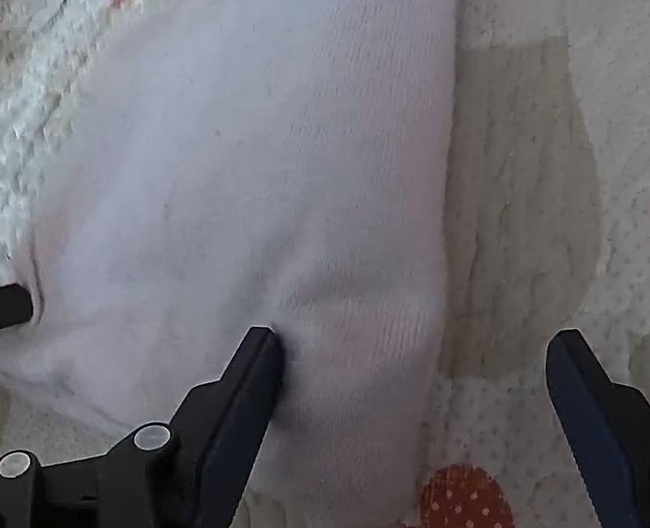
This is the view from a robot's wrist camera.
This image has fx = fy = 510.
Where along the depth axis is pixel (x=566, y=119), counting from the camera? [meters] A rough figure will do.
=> Estimated at 0.16 m.
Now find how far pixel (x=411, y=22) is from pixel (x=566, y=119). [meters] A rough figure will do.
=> That's roughly 0.06 m.
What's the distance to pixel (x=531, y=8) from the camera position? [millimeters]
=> It's roughly 182 mm from the lens.
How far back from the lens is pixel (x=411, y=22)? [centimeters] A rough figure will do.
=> Looks like 14 cm.
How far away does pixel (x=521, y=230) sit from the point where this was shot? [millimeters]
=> It's 151 mm away.
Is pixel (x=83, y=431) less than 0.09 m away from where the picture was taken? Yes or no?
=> no
